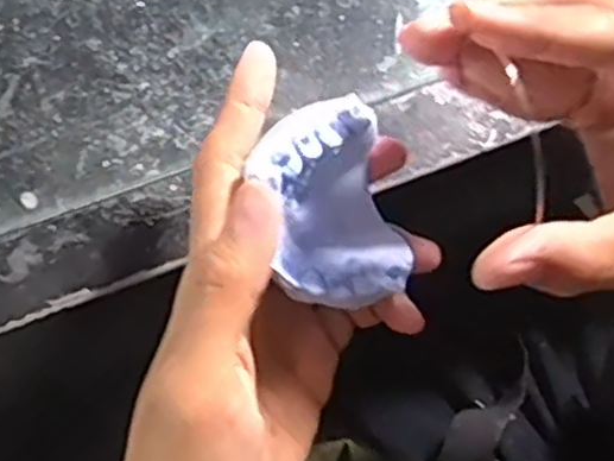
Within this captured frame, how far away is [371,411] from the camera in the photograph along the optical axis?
0.43m

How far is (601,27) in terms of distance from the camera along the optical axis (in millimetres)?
205

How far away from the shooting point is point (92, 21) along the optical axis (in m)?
0.31

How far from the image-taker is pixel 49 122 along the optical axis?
0.974 feet

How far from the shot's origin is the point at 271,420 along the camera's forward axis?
0.26m

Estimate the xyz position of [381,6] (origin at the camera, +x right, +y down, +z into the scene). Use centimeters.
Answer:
(2.9, -8.9, 32.1)

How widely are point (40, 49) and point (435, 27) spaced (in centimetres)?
16.6

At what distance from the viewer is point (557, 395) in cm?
43.0

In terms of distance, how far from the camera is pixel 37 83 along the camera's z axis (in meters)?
0.30

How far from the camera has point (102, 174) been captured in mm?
295

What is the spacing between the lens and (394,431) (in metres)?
0.42

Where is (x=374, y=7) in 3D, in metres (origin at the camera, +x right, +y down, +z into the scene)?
(0.026, -0.089, 0.321)

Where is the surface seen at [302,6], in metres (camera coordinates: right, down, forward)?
(-0.002, -0.089, 0.319)
